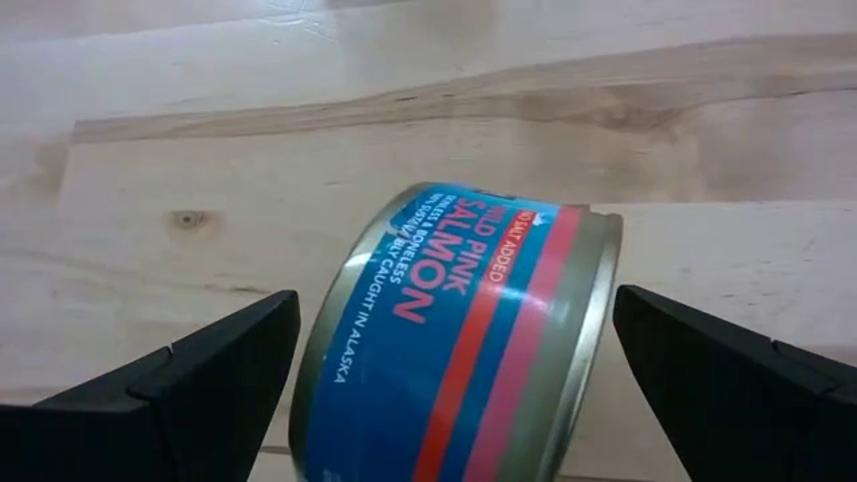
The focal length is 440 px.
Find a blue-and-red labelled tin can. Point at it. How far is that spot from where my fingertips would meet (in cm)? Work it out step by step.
Where the fingertips would meet: at (468, 310), depth ≈ 10.9 cm
Blue-and-red labelled tin can: at (450, 348), depth ≈ 6.7 cm
Ahead = object depth - fingertip depth = 6.7 - 10.9 = -4.2 cm
Right of the fingertips ≈ -0.7 cm
Down from the fingertips ≈ -0.1 cm
Total distance = √(ahead² + right² + down²) = √((-4.2)² + (-0.7)² + (-0.1)²) = 4.3 cm
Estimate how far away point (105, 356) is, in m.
0.171
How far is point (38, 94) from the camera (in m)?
0.207
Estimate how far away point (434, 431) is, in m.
0.065
